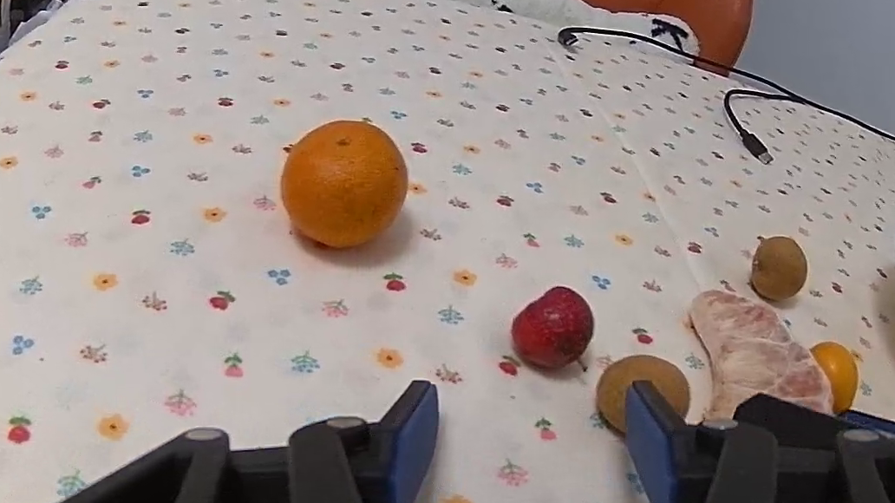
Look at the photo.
estimated 3D distance, the kiwi at (780, 263) to the red fruit at (553, 329): 12.7 cm
the red fruit at (553, 329)_width: 2.6 cm
estimated depth of the red fruit at (553, 329): 18.8 cm
